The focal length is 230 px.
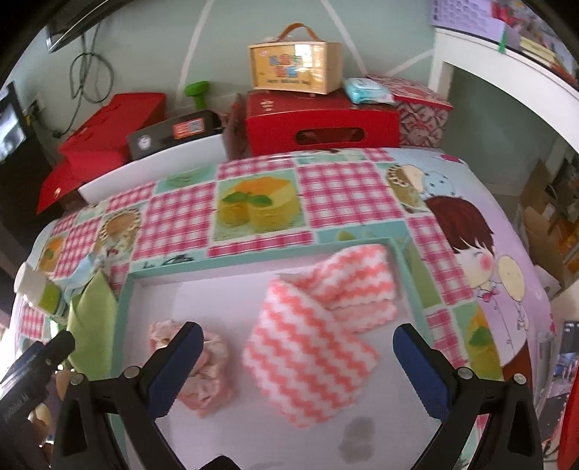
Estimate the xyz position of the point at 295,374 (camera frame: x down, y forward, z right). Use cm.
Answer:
(9.7, 13.8, 0.4)

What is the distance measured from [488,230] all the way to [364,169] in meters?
0.21

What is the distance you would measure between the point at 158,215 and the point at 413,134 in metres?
0.61

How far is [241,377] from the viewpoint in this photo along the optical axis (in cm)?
16.3

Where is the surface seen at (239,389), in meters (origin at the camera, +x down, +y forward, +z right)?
(0.128, 0.157, -0.044)

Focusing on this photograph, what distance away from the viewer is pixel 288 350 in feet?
0.49

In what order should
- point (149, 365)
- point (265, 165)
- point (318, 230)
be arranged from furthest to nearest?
point (265, 165), point (318, 230), point (149, 365)

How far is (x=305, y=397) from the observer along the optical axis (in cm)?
13.0

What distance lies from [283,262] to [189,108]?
62.5 cm

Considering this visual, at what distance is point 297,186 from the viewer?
1.017 ft

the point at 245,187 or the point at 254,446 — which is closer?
the point at 254,446

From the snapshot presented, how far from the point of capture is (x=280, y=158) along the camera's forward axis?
35.6 centimetres

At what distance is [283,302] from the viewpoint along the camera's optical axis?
0.542 feet

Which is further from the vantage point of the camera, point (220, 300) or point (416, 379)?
point (220, 300)

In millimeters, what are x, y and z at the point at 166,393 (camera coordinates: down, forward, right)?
(59, 61, -48)

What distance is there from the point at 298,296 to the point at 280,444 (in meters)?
0.13

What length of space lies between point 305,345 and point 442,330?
0.463 feet

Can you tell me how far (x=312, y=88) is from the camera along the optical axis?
0.44 metres

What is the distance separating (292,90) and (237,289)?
0.47 m

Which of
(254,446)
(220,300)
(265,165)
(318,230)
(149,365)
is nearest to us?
(149,365)

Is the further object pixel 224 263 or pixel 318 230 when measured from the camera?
pixel 318 230

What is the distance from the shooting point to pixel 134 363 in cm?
16.8

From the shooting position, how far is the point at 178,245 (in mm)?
264
